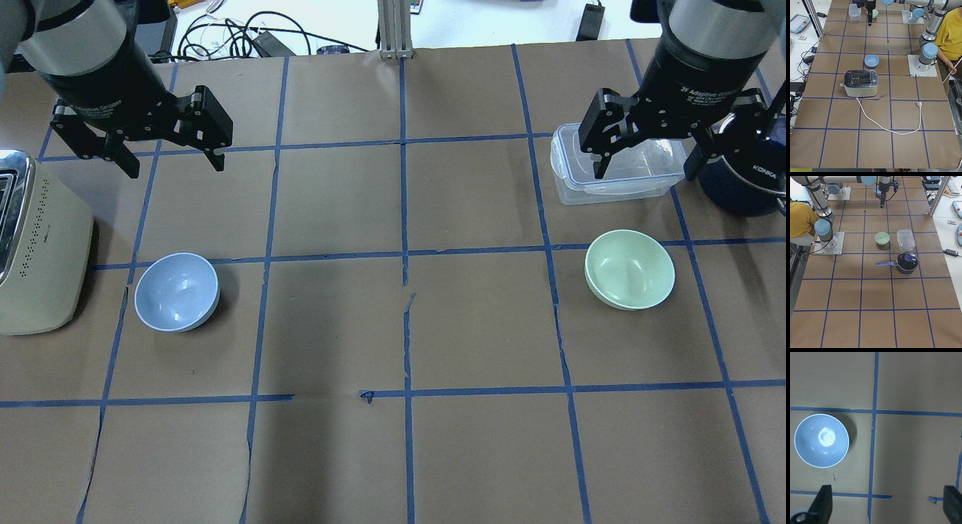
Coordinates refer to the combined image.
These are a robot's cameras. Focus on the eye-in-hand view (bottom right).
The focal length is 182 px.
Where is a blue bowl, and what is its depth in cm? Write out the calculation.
Pixel: (822, 440)
Opposite edges: (794, 440), (848, 440)
Span in the image = 848 - 794 = 54 px
Real span ≈ 13.4 cm
Distance = focal length * real span / span in the image = 182 * 13.4 / 54 = 45.2 cm
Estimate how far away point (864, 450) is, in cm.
50.6
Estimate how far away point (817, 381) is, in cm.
48.4
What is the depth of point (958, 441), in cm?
49.0
